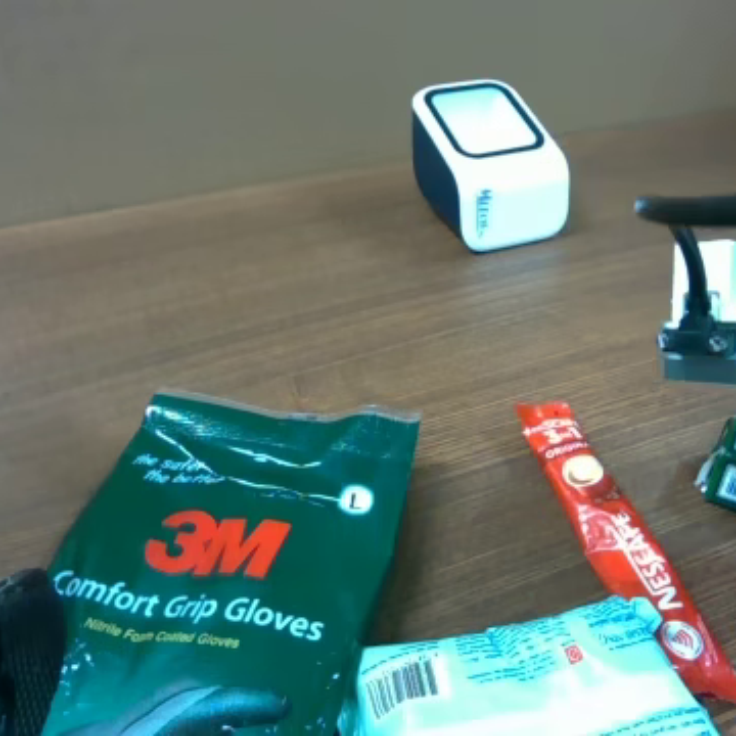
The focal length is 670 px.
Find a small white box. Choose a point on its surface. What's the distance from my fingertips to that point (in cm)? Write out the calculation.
Where the fingertips would meet: pixel (402, 604), depth ≈ 9.5 cm
Small white box: pixel (491, 166), depth ≈ 46.1 cm
Ahead = object depth - fingertip depth = 46.1 - 9.5 = 36.6 cm
Right of the fingertips ≈ 5.8 cm
Down from the fingertips ≈ -17.5 cm
Distance = √(ahead² + right² + down²) = √(36.6² + 5.8² + (-17.5)²) = 41.0 cm
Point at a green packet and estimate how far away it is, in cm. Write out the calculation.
Pixel: (217, 571)
Opposite edges: (54, 560), (381, 584)
Span in pixels = √((381 - 54)² + (584 - 560)²) = 328 px
Actual span ≈ 13.2 cm
Distance = focal length × actual span / span in pixels = 670 × 13.2 / 328 = 27.0 cm
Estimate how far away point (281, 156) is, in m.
0.585
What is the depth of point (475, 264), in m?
0.475
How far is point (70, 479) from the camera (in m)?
0.321
